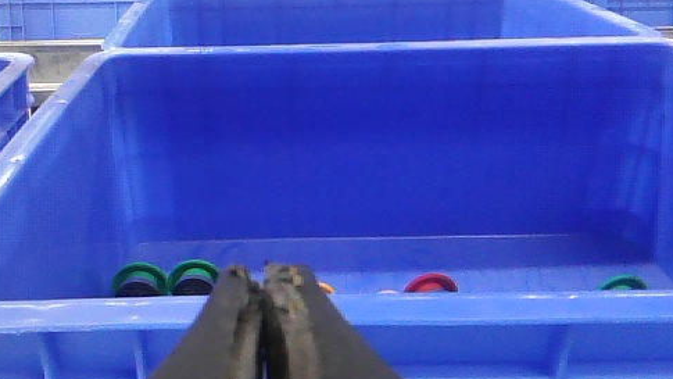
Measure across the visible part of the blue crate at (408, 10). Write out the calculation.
Real span ≈ 42.8 cm
Edges: (123, 16), (593, 7)
Apparent span = √((593 − 123)² + (16 − 7)²) = 470 px
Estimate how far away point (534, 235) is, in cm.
55.2
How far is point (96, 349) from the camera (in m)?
0.21
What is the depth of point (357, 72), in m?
0.50
